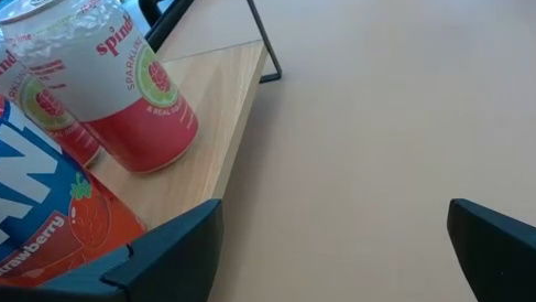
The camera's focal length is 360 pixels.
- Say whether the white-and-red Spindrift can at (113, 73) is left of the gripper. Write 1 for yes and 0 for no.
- 1
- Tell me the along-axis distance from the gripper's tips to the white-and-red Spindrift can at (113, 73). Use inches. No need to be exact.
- Roughly 4 inches ahead of the tips.
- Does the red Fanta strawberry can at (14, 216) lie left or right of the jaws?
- Left, as far as I can tell.
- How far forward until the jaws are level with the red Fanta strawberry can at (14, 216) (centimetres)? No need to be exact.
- Something like 3 centimetres.
